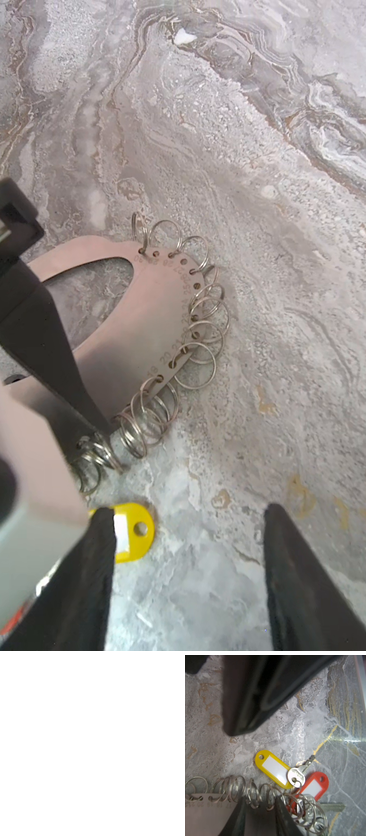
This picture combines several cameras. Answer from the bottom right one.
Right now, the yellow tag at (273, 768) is 4 centimetres from the gripper tips.
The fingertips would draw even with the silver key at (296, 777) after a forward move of 2 centimetres.
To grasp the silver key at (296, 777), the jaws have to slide right.
